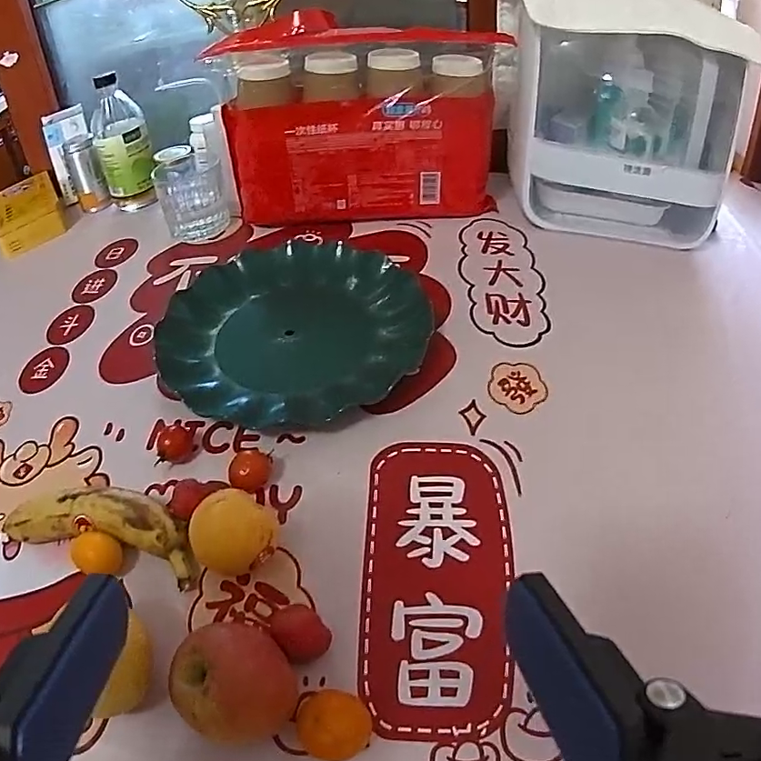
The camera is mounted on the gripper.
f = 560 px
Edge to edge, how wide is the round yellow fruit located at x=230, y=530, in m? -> 0.05 meters
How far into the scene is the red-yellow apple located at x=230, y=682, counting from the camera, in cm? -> 25 centimeters
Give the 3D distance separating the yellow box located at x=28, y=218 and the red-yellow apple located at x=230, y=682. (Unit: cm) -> 67 centimeters
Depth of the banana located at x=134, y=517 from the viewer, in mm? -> 346 millimeters
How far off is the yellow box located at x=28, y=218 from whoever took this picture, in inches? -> 25 inches
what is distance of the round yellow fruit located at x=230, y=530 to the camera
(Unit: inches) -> 12 inches
